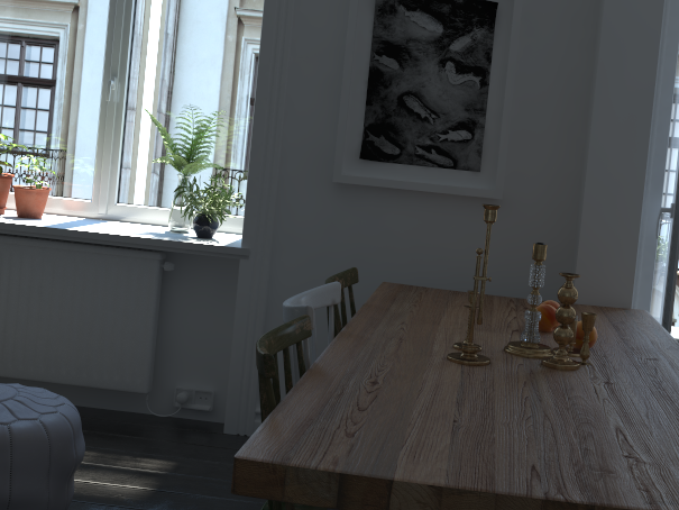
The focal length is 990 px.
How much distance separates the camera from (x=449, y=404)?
212 cm

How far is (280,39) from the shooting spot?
157 inches

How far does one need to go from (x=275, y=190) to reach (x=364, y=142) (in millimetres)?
411

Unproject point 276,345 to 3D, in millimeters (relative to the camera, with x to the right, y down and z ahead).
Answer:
(-137, 198, 2229)

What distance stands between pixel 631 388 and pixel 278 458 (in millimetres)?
1093

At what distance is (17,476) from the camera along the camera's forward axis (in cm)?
291

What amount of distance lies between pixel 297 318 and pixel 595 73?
1911 millimetres

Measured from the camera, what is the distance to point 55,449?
300cm

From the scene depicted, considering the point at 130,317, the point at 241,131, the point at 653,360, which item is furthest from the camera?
the point at 241,131

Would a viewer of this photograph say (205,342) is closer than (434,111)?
No

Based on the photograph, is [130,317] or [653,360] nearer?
[653,360]

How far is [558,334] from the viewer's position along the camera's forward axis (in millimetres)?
2570

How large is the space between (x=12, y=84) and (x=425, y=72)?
6.62 feet

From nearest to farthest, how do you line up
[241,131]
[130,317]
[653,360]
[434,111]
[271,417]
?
1. [271,417]
2. [653,360]
3. [434,111]
4. [130,317]
5. [241,131]

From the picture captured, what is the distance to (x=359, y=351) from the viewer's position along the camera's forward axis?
8.39 ft

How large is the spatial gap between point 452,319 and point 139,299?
1.60 m

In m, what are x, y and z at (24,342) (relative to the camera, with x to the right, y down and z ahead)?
(-1.32, 0.36, 4.33)

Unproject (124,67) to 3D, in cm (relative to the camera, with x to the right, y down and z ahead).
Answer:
(-99, -86, 461)

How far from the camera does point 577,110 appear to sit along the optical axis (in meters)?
3.86

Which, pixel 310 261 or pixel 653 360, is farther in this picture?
pixel 310 261

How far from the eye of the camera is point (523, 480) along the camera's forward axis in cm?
167

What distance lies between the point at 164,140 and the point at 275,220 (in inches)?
28.5

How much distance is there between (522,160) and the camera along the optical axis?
3.91 meters
